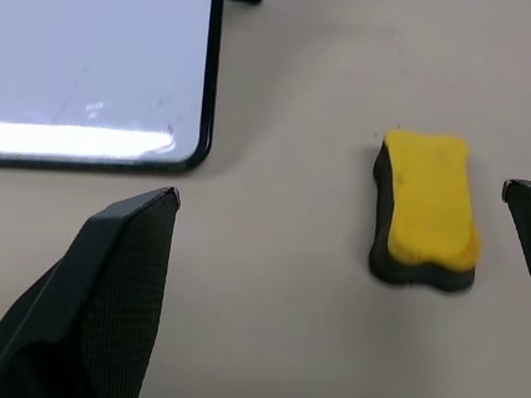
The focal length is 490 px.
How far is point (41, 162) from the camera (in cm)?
20.3
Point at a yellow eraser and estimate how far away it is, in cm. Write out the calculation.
Position in the image: (428, 240)
Opposite edges: (377, 208), (471, 212)
Size in pixels = √((471 − 377)² + (212 − 208)²) = 94 px
Actual size ≈ 3.4 cm
Depth = focal length × actual size ÷ size in pixels = 490 × 3.4 ÷ 94 = 17.7 cm
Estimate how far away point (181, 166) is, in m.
0.201
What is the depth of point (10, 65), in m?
0.205
